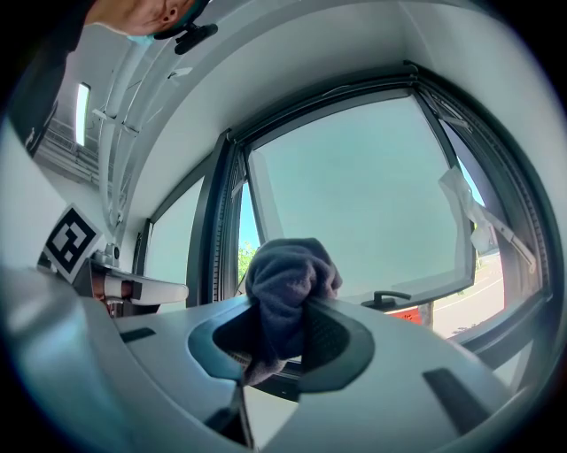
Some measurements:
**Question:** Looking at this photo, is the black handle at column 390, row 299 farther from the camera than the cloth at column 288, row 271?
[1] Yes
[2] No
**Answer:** 1

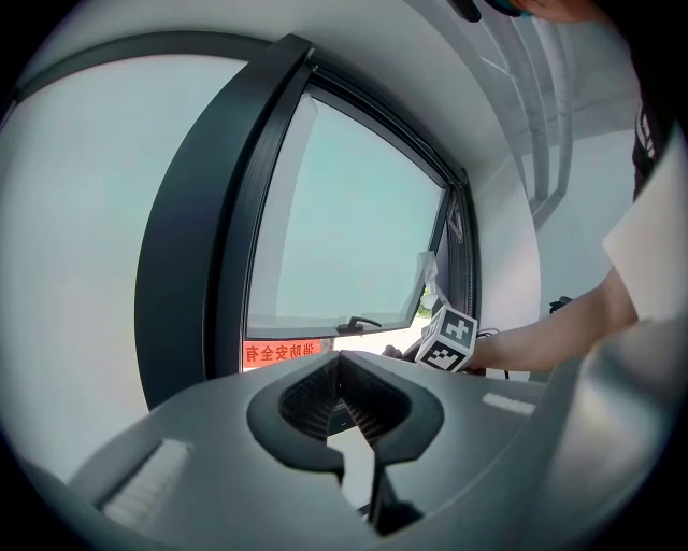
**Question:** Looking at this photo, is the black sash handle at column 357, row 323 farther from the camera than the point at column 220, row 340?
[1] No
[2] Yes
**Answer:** 2

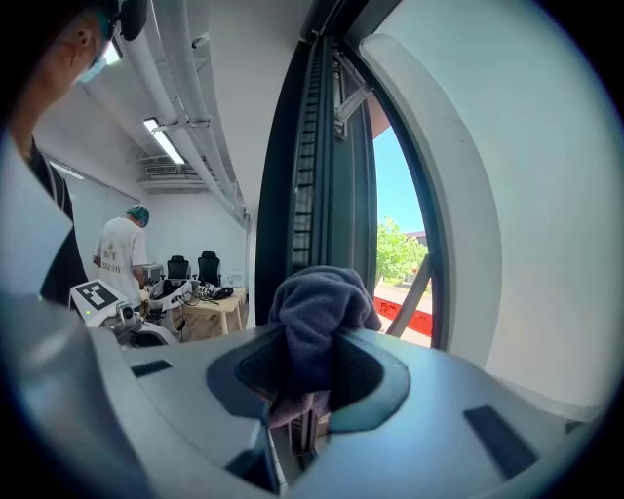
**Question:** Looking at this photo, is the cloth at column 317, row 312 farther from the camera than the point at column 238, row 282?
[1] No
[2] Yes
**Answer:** 1

